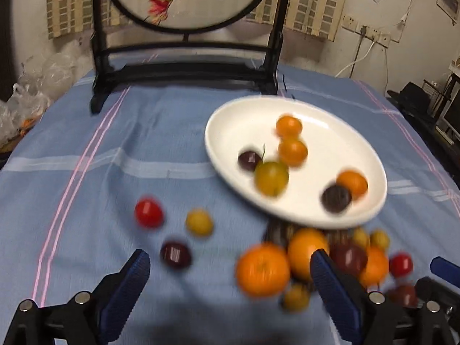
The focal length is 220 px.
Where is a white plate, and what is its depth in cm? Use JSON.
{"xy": [232, 125], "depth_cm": 31.0}
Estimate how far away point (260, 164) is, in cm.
22.9
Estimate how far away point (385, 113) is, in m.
0.478
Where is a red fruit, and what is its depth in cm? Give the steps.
Position in the image: (148, 212)
Opposite edges: (148, 197), (148, 227)
Size in the image = 227 - 197 = 30 px
True size ≈ 2.8 cm
Distance = focal length * true size / size in the image = 220 * 2.8 / 30 = 20.5 cm
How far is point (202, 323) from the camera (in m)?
0.156
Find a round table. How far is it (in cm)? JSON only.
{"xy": [61, 180], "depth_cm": 22.7}
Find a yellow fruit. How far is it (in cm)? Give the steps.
Position in the image: (199, 222)
Opposite edges: (185, 223), (214, 223)
Size in the image = 214 - 185 = 29 px
True size ≈ 2.6 cm
Distance = focal length * true size / size in the image = 220 * 2.6 / 29 = 19.7 cm
